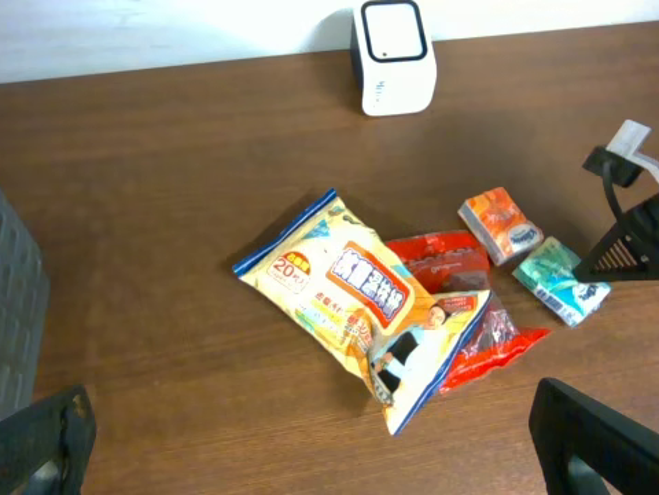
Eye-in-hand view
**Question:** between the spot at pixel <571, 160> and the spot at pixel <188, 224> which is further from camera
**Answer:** Of the two, the spot at pixel <571, 160> and the spot at pixel <188, 224>, the farther is the spot at pixel <571, 160>.

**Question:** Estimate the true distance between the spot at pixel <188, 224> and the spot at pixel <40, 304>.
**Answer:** In the real scene, the spot at pixel <188, 224> and the spot at pixel <40, 304> are separated by 6.2 inches, point to point.

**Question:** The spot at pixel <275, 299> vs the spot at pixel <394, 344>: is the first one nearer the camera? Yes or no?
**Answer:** no

